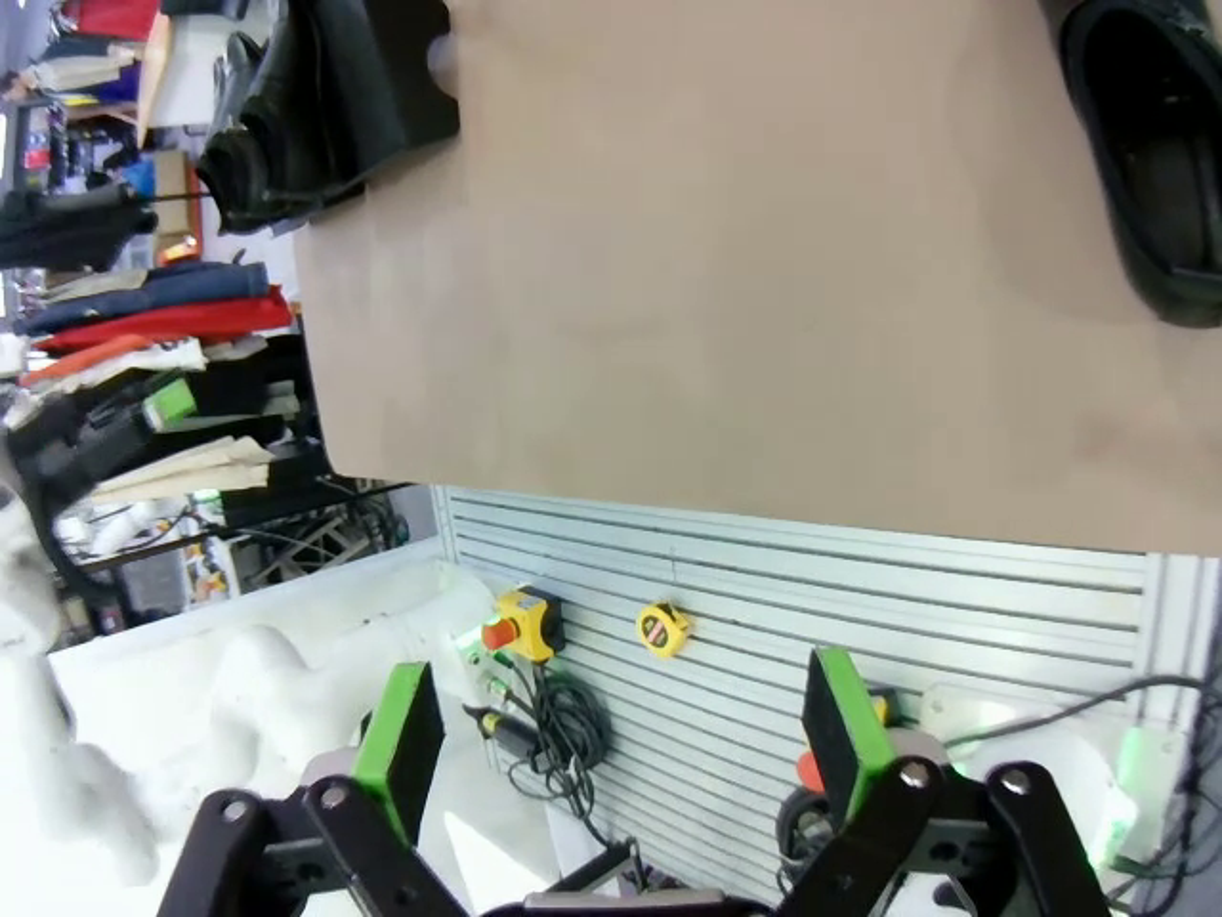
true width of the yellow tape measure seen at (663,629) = 60 millimeters
